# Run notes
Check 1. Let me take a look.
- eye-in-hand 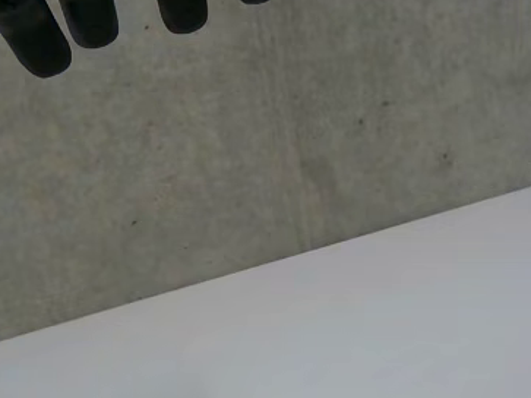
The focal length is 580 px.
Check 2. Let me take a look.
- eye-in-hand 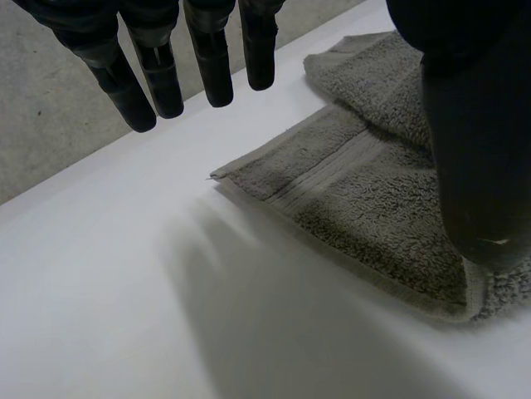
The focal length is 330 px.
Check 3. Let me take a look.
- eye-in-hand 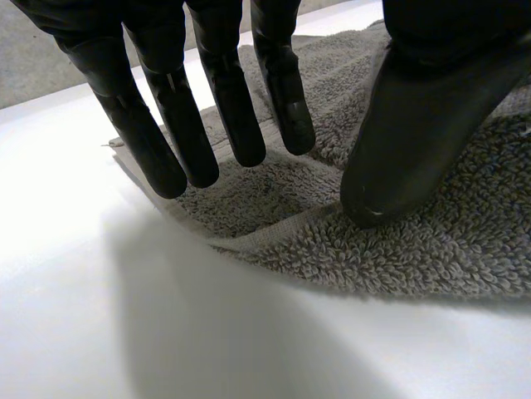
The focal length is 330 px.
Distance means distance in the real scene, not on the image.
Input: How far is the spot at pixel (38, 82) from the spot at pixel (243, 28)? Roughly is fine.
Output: Approx. 17 in.
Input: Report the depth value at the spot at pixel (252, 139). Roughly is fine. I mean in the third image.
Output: Approx. 8 in.
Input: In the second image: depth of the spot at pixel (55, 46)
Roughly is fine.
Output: Approx. 21 in.
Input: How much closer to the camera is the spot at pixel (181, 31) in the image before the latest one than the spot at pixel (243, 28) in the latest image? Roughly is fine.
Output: 4 in.
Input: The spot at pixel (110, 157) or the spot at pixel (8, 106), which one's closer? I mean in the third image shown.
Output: The spot at pixel (110, 157).
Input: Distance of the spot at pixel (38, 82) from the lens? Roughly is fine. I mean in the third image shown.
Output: Approx. 22 in.
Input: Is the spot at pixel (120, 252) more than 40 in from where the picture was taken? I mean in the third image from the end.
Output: Nope.
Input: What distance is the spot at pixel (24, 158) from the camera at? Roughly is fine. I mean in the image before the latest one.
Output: Approx. 22 in.
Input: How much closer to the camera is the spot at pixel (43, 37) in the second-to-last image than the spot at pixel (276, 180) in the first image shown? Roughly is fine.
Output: 8 in.
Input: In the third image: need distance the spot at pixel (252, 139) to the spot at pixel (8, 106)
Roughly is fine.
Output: Approx. 22 in.
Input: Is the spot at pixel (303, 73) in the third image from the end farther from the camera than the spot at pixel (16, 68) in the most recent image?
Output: Yep.
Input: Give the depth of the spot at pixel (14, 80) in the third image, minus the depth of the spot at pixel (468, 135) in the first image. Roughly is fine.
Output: -10 in.
